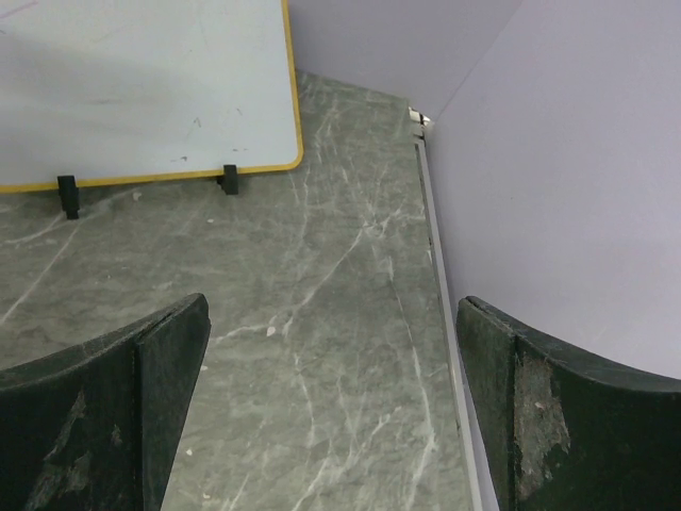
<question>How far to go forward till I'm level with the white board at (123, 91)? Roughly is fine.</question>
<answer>Approx. 0.28 m.</answer>
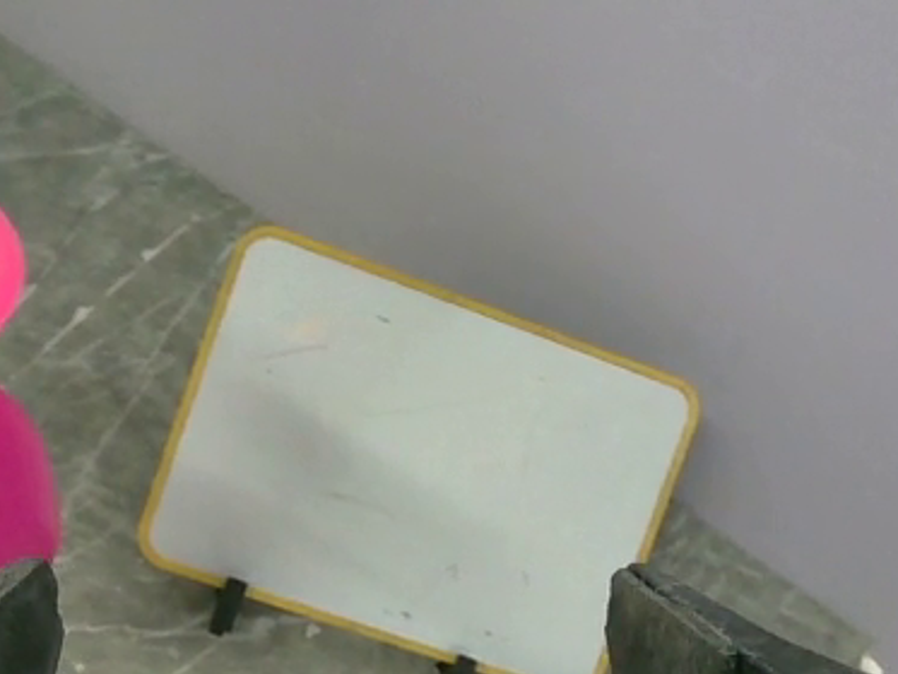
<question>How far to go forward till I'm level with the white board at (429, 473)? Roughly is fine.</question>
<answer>Approx. 0.28 m.</answer>
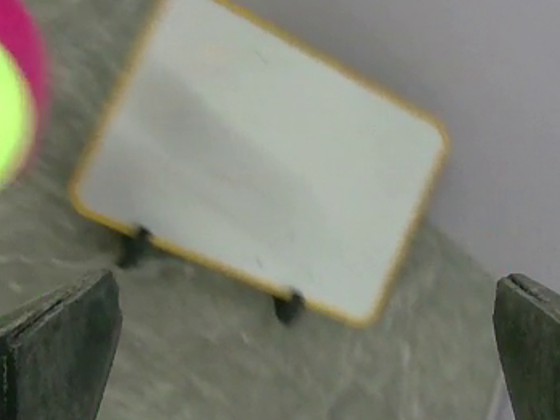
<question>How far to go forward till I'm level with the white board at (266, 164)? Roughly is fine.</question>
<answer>Approx. 0.30 m.</answer>
